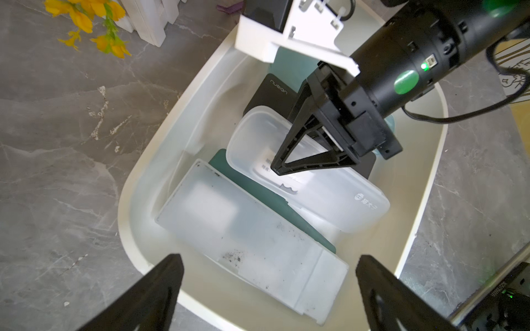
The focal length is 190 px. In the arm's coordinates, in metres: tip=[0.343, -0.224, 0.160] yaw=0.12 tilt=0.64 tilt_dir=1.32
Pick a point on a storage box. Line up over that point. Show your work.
Storage box: pixel (154, 171)
Spot straight below the gripper: (241, 223)
Error right in the picture ≈ -0.082 m
Error up in the picture ≈ 0.050 m
Picture right, in the arm's axes = (cos(yaw), sin(yaw)) = (cos(0.12), sin(0.12)) = (0.993, 0.120)
Picture up, in the arm's axes = (-sin(yaw), cos(yaw)) = (-0.120, 0.993)
Move = error right × picture right + error up × picture up = -0.082 × (0.993, 0.120) + 0.050 × (-0.120, 0.993) = (-0.087, 0.040) m
Target = tip + move = (0.343, -0.224) + (-0.087, 0.040) = (0.256, -0.184) m
Distance to move = √((-0.087)² + 0.040²) = 0.096 m
Lined up already (within 0.02 m)? 0.096 ≥ 0.02, so no
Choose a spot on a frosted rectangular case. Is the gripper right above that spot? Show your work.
Frosted rectangular case: pixel (243, 237)
Spot straight below the gripper: (241, 223)
Error right in the picture ≈ 0.002 m
Error up in the picture ≈ -0.013 m
Picture right, in the arm's axes = (cos(yaw), sin(yaw)) = (cos(0.12), sin(0.12)) = (0.993, 0.120)
Picture up, in the arm's axes = (-sin(yaw), cos(yaw)) = (-0.120, 0.993)
Move = error right × picture right + error up × picture up = 0.002 × (0.993, 0.120) + (-0.013) × (-0.120, 0.993) = (0.004, -0.013) m
Target = tip + move = (0.343, -0.224) + (0.004, -0.013) = (0.347, -0.237) m
Distance to move = √(0.004² + (-0.013)²) = 0.014 m
Lined up (within 0.02 m)? 0.014 < 0.02, so yes
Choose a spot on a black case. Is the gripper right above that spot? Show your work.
Black case: pixel (266, 94)
Spot straight below the gripper: (241, 223)
Error right in the picture ≈ 0.035 m
Error up in the picture ≈ 0.148 m
Picture right, in the arm's axes = (cos(yaw), sin(yaw)) = (cos(0.12), sin(0.12)) = (0.993, 0.120)
Picture up, in the arm's axes = (-sin(yaw), cos(yaw)) = (-0.120, 0.993)
Move = error right × picture right + error up × picture up = 0.035 × (0.993, 0.120) + 0.148 × (-0.120, 0.993) = (0.017, 0.151) m
Target = tip + move = (0.343, -0.224) + (0.017, 0.151) = (0.360, -0.073) m
Distance to move = √(0.017² + 0.151²) = 0.152 m
Lined up (within 0.02 m)? 0.152 ≥ 0.02, so no
